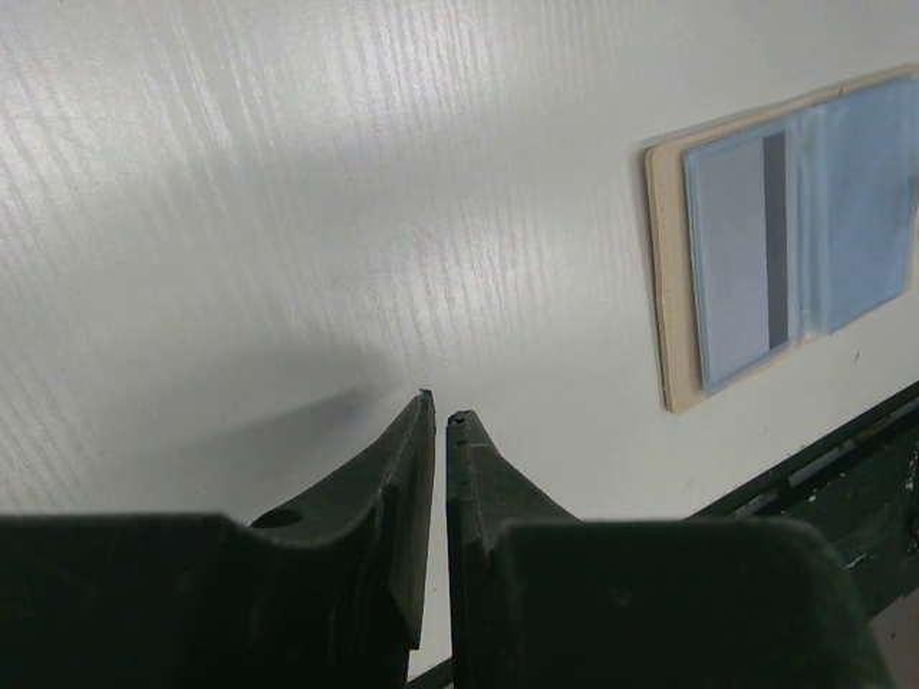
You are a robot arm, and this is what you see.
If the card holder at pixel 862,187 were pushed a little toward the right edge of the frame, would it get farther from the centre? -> yes
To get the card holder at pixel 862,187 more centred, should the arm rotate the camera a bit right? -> yes
